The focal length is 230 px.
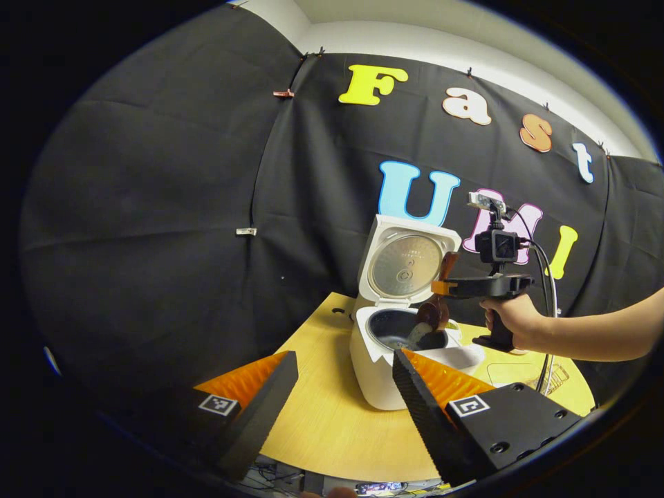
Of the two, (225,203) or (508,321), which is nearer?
(508,321)

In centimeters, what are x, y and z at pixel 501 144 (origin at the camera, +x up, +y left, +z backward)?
(53.1, -72.8, -64.8)

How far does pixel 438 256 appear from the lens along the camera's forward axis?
1.703ft

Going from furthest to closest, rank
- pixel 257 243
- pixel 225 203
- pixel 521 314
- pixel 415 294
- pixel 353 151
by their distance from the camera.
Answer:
pixel 257 243 > pixel 353 151 > pixel 225 203 > pixel 415 294 > pixel 521 314

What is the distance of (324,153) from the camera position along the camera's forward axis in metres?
0.84

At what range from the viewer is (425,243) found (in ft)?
1.62

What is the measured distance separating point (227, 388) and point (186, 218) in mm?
687

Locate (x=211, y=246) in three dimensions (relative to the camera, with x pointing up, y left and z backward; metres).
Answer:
(0.012, 0.441, -0.722)

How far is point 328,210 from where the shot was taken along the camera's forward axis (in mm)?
890

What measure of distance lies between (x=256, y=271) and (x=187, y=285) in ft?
1.14

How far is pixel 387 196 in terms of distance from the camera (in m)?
0.84

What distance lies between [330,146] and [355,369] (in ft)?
2.96

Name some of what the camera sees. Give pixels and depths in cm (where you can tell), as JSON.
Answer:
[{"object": "cooker", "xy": [374, 376], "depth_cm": 33.3}, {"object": "spoon", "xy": [432, 315]}]

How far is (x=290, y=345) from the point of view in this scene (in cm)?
54.8

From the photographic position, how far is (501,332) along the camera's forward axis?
0.791ft

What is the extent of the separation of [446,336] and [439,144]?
31.58 inches

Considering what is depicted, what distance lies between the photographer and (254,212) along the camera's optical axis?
883mm

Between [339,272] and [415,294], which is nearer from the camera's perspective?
[415,294]
